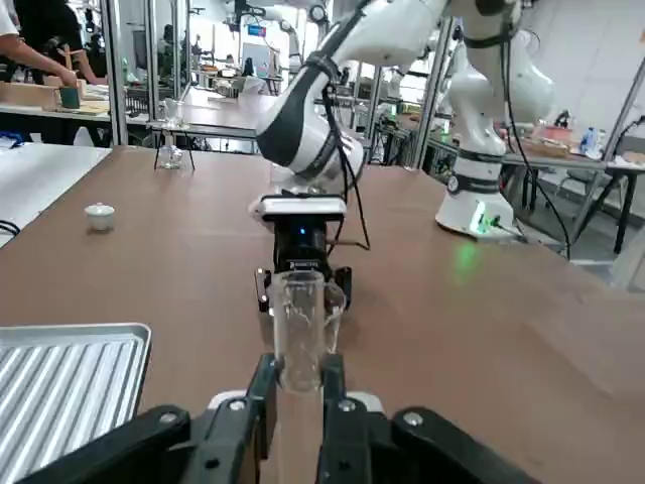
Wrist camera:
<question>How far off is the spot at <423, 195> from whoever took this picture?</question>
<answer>It's about 130.8 centimetres away.</answer>
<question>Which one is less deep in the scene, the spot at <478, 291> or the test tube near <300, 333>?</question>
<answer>The test tube near <300, 333> is closer to the camera.</answer>
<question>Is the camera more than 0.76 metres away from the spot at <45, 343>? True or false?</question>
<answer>False</answer>
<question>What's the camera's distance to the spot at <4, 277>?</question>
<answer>Approximately 58.0 centimetres.</answer>
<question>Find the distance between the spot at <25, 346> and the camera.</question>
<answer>Its depth is about 45.4 centimetres.</answer>
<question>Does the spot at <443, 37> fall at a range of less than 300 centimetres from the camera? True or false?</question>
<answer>True</answer>
